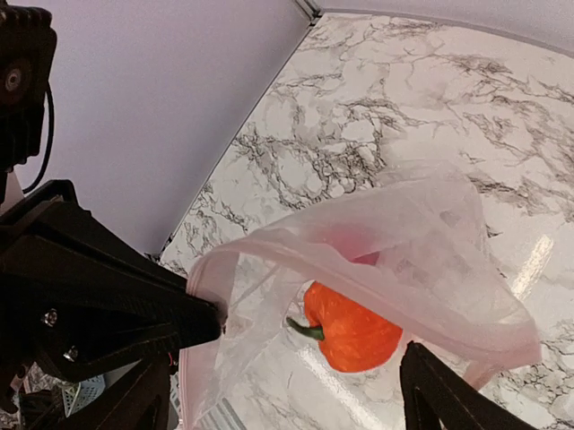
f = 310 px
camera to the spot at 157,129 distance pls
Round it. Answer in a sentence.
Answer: The spot at 157,129 lies at roughly 0.59 metres from the camera.
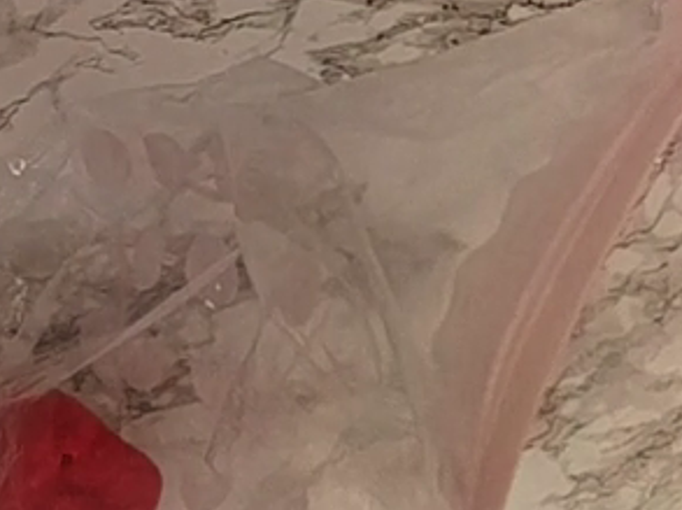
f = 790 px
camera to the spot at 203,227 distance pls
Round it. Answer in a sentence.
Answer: The spot at 203,227 lies at roughly 0.36 metres from the camera.
